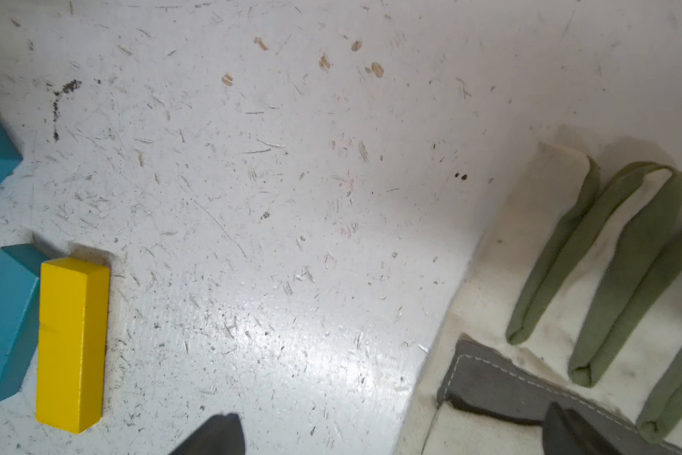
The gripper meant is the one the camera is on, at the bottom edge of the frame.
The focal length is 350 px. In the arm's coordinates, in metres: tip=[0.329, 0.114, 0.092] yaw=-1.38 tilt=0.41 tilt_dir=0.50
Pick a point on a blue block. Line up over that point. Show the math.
Blue block: pixel (1, 343)
Going straight down, the gripper lands at: (402, 333)
Error right in the picture: about -0.230 m
Error up in the picture: about -0.016 m
Picture right, in the arm's axes = (cos(yaw), sin(yaw)) = (cos(-1.38), sin(-1.38)) = (0.190, -0.982)
Picture up, in the arm's axes = (-sin(yaw), cos(yaw)) = (0.982, 0.190)
Move = error right * picture right + error up * picture up = -0.230 * (0.190, -0.982) + (-0.016) * (0.982, 0.190) = (-0.059, 0.223) m
Goal = tip + move = (0.329, 0.114) + (-0.059, 0.223) = (0.270, 0.337) m
Distance to move = sqrt((-0.059)^2 + 0.223^2) = 0.231 m
Already lined up (within 0.02 m)? 0.231 >= 0.02, so no
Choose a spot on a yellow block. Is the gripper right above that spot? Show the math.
Yellow block: pixel (74, 279)
Going straight down, the gripper lands at: (402, 333)
Error right in the picture: about -0.174 m
Error up in the picture: about 0.021 m
Picture right, in the arm's axes = (cos(yaw), sin(yaw)) = (cos(-1.38), sin(-1.38)) = (0.190, -0.982)
Picture up, in the arm's axes = (-sin(yaw), cos(yaw)) = (0.982, 0.190)
Move = error right * picture right + error up * picture up = -0.174 * (0.190, -0.982) + 0.021 * (0.982, 0.190) = (-0.012, 0.175) m
Goal = tip + move = (0.329, 0.114) + (-0.012, 0.175) = (0.317, 0.289) m
Distance to move = sqrt((-0.012)^2 + 0.175^2) = 0.175 m
Lined up (within 0.02 m)? 0.175 >= 0.02, so no
